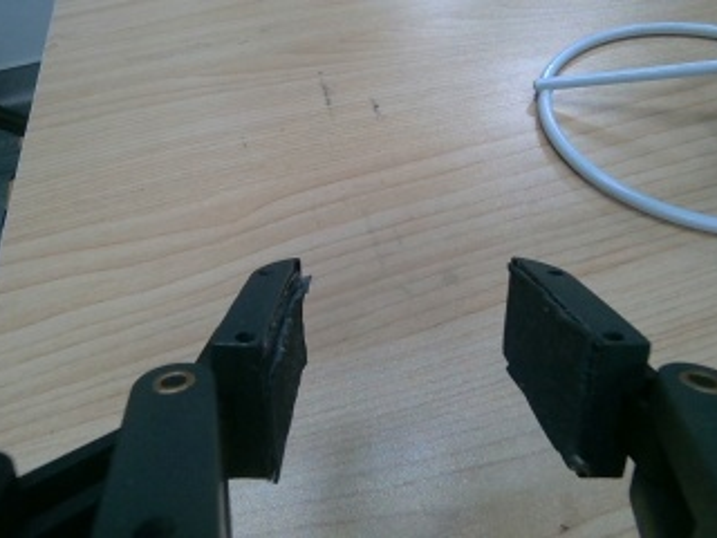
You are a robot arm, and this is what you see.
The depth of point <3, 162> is 119.6 centimeters.
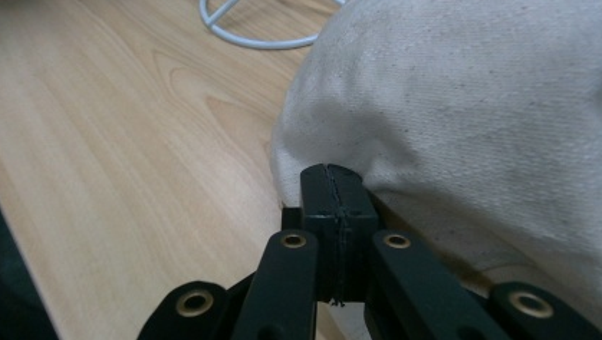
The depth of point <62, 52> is 23.9 centimeters.
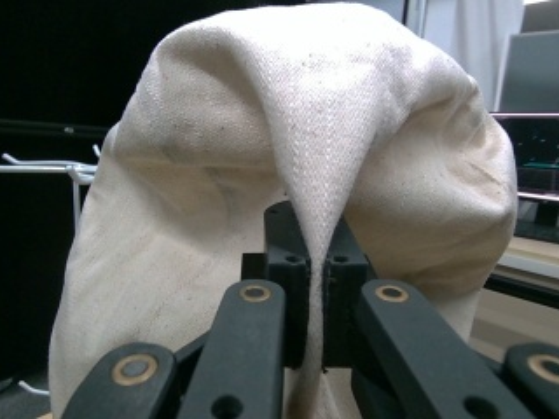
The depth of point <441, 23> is 186.9 centimeters.
